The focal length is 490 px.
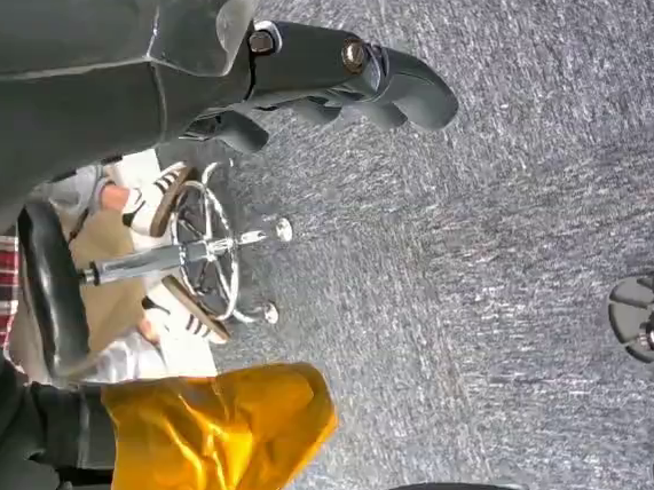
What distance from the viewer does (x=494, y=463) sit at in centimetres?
74.6

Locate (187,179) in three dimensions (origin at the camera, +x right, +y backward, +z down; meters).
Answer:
(-0.351, -1.226, -0.165)

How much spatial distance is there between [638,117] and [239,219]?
31.99 inches

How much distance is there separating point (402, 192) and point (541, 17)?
11.92 inches

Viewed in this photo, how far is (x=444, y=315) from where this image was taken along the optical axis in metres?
0.757

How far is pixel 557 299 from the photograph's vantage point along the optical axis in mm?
618

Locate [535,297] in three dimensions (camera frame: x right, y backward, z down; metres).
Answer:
(0.272, -0.641, 0.068)

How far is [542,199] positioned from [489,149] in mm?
95

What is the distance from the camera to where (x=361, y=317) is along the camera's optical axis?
89.7 centimetres

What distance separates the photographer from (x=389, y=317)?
2.770 feet

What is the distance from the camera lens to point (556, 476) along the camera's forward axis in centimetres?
67.4

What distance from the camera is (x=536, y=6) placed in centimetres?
56.3

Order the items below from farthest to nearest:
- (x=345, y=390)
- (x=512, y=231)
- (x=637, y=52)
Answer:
1. (x=345, y=390)
2. (x=512, y=231)
3. (x=637, y=52)

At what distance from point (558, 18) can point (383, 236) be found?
398mm

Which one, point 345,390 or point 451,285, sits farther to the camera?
point 345,390

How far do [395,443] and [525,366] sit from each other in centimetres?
33.0

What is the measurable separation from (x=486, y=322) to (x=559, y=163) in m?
0.248

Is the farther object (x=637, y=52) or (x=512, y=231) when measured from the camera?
(x=512, y=231)

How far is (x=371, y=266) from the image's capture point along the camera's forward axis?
0.851 metres

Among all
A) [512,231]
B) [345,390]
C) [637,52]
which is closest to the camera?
[637,52]

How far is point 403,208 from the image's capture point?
771 mm

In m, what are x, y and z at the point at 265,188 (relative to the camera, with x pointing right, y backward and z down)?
(-0.130, -1.031, -0.119)
